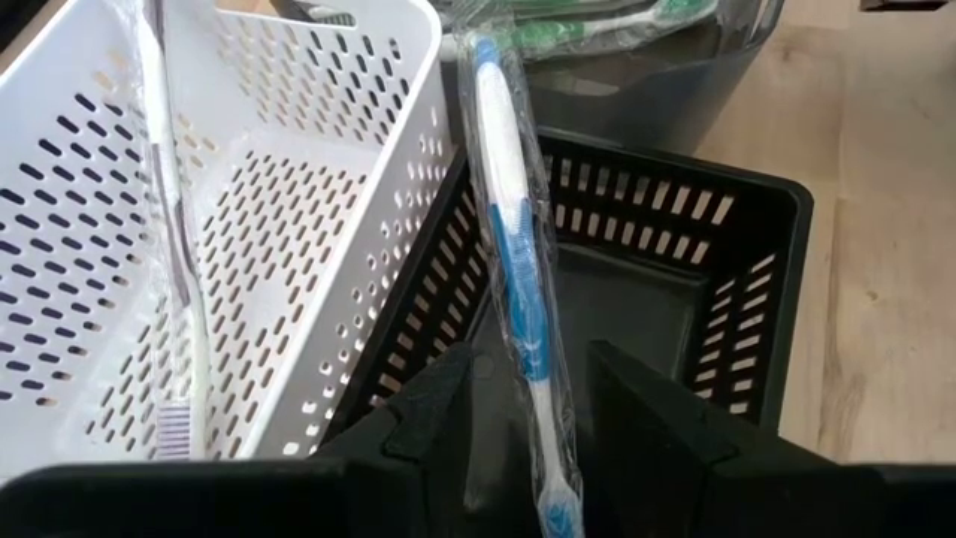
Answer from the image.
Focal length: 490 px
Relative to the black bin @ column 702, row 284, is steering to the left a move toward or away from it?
away from
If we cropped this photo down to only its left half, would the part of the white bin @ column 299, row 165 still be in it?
yes
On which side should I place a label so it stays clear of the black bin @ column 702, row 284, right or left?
left
